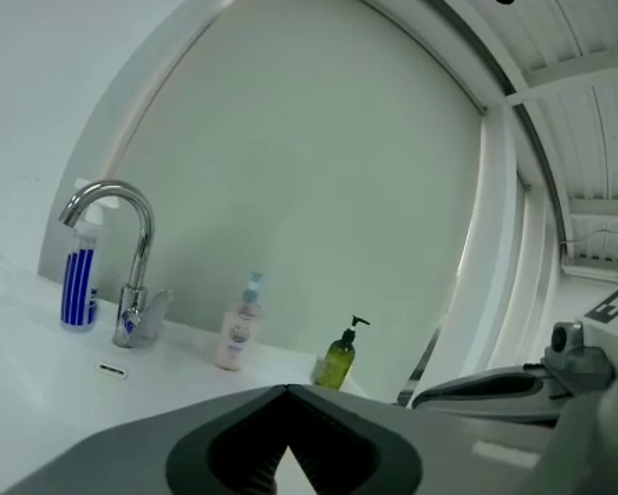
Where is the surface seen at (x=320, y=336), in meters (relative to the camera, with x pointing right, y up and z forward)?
(0.047, -0.322, 0.718)

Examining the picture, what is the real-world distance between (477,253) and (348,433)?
135.0 cm

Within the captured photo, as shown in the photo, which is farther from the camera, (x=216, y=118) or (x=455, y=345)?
(x=455, y=345)

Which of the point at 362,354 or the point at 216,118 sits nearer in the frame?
the point at 216,118

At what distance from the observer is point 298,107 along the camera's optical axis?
65.9cm

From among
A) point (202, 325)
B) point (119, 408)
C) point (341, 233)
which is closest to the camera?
point (119, 408)

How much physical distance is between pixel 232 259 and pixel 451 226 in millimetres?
1083

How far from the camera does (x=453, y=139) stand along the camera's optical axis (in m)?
1.04

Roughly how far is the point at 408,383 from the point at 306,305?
0.88 meters

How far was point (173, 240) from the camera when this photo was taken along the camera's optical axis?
50.6 centimetres

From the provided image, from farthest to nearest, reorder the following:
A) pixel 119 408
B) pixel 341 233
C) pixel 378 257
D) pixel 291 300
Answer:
pixel 378 257 > pixel 341 233 > pixel 291 300 > pixel 119 408

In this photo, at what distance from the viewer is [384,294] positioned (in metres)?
0.84

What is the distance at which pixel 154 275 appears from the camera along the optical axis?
478 mm

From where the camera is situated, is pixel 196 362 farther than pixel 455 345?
No

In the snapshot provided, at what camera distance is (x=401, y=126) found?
0.85 m

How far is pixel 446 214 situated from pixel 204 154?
3.610ft

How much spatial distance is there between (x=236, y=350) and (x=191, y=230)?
363 millimetres

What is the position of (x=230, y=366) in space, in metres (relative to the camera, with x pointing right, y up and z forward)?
(-0.143, -0.217, 0.326)

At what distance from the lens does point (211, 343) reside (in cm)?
36.0

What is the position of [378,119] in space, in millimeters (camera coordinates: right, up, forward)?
(287, 523, 801)

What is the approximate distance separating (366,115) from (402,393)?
139.6 cm

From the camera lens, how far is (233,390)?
0.29 meters

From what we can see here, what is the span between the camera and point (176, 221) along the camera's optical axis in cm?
51.0
